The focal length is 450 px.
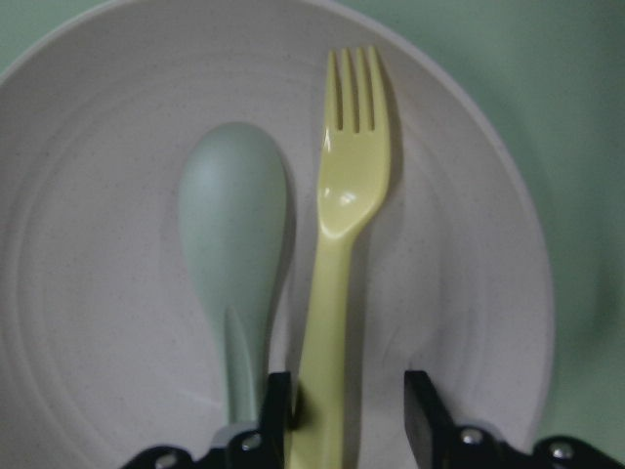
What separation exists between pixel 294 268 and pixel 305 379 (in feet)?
0.124

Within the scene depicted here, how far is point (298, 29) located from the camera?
13.5cm

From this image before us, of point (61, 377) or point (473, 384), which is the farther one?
point (61, 377)

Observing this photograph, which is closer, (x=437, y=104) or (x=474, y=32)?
(x=437, y=104)

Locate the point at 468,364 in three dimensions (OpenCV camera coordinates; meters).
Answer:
(0.050, 0.042, 0.146)

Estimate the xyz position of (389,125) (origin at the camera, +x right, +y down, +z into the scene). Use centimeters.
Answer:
(2.4, -3.5, 14.4)

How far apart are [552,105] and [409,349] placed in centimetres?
9.3

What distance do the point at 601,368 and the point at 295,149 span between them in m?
0.126

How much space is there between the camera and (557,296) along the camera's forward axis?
15.1 cm

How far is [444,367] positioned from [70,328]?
13.4cm

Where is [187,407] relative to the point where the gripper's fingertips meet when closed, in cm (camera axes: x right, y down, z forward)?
(-5.8, 0.5, 0.4)

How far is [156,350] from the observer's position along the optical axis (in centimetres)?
16.5

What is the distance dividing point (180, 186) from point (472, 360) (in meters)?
0.115

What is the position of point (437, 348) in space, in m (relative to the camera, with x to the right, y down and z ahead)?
(0.042, 0.038, 0.152)

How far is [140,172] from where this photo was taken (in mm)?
161

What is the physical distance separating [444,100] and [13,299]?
0.160m

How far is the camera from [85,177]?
0.161 metres

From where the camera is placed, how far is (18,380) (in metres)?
0.165

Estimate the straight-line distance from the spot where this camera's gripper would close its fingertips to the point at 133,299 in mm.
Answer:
85

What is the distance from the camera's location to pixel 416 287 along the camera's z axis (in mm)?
152

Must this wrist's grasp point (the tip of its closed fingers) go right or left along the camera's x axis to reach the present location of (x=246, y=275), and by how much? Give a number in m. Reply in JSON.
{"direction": "left", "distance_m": 0.036}

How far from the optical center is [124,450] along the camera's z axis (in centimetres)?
16.8

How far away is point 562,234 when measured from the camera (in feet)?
0.492

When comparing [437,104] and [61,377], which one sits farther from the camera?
[61,377]
